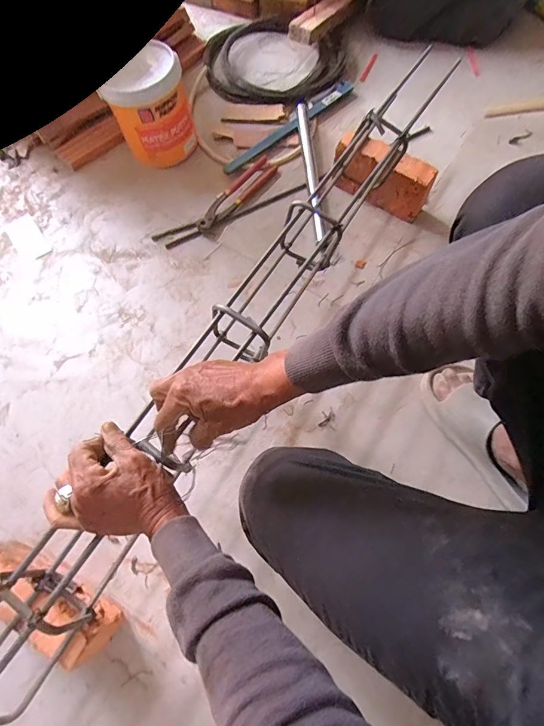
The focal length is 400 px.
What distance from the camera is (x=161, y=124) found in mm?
773

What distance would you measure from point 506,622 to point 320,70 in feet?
3.623

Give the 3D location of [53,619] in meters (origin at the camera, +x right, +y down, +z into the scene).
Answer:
(-0.251, 0.294, 0.462)

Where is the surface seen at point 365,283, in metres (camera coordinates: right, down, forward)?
(0.174, -0.149, 0.748)

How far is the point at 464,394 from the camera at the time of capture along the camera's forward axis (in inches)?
22.39

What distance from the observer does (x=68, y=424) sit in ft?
2.151

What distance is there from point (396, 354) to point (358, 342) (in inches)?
1.13

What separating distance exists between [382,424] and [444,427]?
9.2 centimetres

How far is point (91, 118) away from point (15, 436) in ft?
2.269

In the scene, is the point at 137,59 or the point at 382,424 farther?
the point at 137,59

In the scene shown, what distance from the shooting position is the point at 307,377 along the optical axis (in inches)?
12.81

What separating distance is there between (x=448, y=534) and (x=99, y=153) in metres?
0.938

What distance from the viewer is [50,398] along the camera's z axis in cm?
67.4

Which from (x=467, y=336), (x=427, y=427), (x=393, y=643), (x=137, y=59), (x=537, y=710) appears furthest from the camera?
(x=137, y=59)

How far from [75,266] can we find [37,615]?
1.957ft

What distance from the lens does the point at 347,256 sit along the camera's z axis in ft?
2.515

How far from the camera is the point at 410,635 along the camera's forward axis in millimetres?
340

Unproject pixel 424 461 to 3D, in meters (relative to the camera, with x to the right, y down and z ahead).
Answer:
(0.233, 0.150, 0.614)

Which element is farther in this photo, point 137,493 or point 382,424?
point 382,424

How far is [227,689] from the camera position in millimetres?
279

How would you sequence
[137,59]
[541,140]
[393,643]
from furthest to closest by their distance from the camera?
1. [541,140]
2. [137,59]
3. [393,643]

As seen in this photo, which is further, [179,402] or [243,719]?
[179,402]

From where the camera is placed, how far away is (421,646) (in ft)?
1.098
